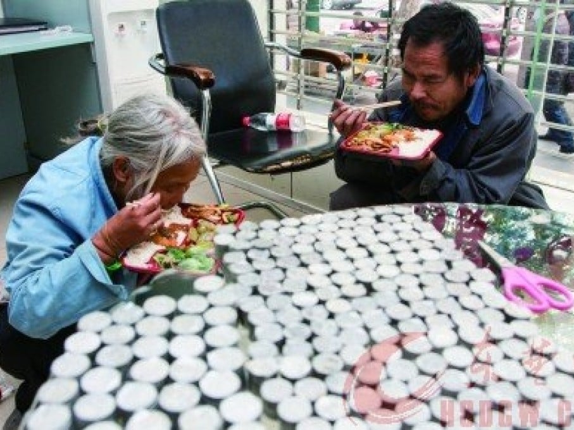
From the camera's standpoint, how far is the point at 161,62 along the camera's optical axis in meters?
2.25

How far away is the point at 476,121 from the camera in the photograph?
1.54m

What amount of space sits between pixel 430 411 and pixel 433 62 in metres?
0.97

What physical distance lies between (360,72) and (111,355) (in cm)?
243

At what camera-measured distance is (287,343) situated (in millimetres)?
820

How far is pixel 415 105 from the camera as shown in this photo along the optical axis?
5.15 feet

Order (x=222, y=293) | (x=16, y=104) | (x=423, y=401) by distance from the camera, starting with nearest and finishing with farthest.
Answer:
(x=423, y=401)
(x=222, y=293)
(x=16, y=104)

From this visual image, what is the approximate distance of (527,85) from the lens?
7.43 ft

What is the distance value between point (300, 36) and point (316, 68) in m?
0.42

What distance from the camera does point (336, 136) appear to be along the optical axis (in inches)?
86.6

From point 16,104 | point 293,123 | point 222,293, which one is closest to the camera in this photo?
point 222,293

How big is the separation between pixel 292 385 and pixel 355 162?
1.05 m

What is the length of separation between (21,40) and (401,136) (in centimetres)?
175

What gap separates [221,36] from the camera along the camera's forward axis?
2238mm

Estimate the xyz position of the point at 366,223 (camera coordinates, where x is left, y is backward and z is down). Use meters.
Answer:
(-0.16, -1.19, 0.02)

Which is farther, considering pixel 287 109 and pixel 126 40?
pixel 287 109

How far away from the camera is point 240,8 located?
7.50 ft

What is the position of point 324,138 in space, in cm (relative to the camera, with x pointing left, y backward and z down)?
(-14, -217, -29)

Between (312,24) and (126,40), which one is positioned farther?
(312,24)

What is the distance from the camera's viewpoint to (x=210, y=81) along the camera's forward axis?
73.4 inches

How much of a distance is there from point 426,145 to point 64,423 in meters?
1.03

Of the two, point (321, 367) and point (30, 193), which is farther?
point (30, 193)

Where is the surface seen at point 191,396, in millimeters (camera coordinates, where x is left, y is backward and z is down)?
(116, -703, 221)
